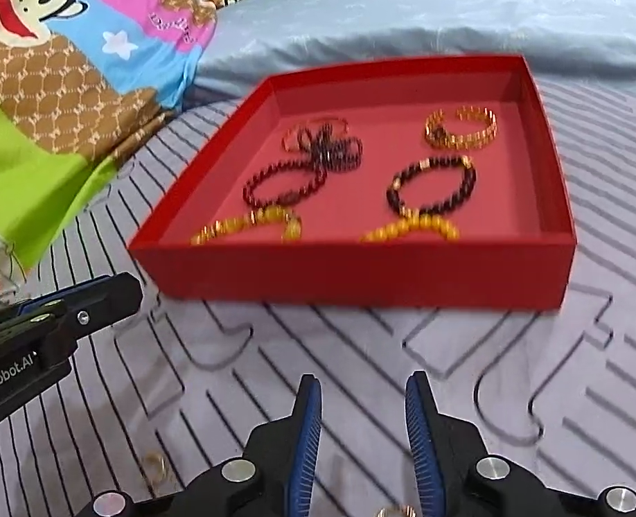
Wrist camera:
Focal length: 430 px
So how far away from us is the spot at pixel (614, 49) in this picture?
1. 368 millimetres
2. 37 millimetres
3. 79 millimetres
4. 171 millimetres
1. 368 millimetres
So how far away from us is the spot at pixel (262, 478) in this picture?
1. 37 millimetres
2. 18 millimetres
3. 9 millimetres
4. 75 millimetres
4. 75 millimetres
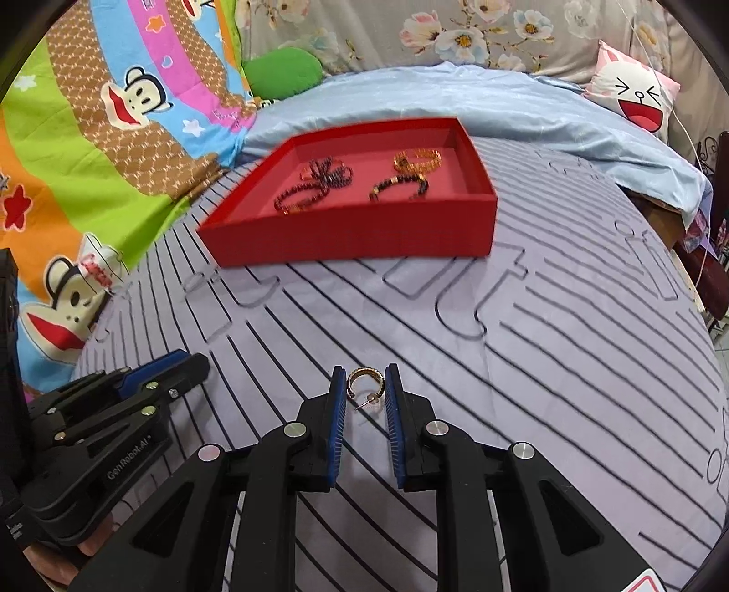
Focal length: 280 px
So how far away from us is the spot at pixel (392, 202) in this picture?
1. 168 millimetres
2. 308 millimetres
3. 563 millimetres
1. 168 millimetres
So how far away from us is the spot at pixel (387, 247) in this picture?
1. 363 millimetres
2. 199 millimetres
2. 199 millimetres
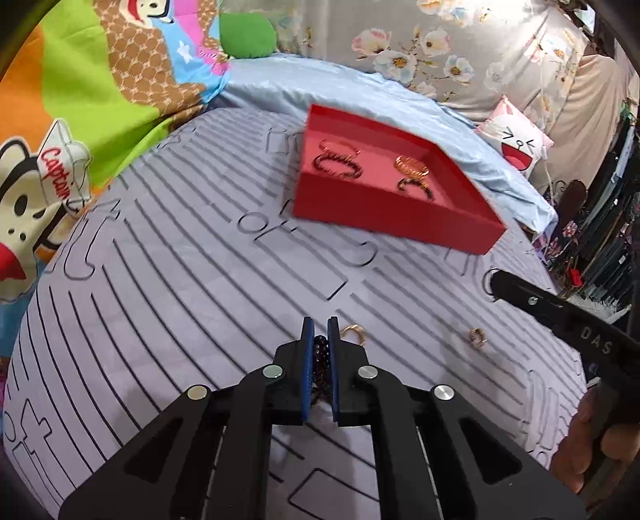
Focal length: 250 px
So how far away from us is the spot at pixel (136, 408) in this picture?
1. 90 millimetres
2. 51 millimetres
3. 29 millimetres
4. 17 millimetres
1. 90 millimetres
So how far away from us is the spot at pixel (454, 347) in this picture?
1. 69 millimetres
2. 172 millimetres
3. 109 millimetres
4. 271 millimetres
2. 172 millimetres
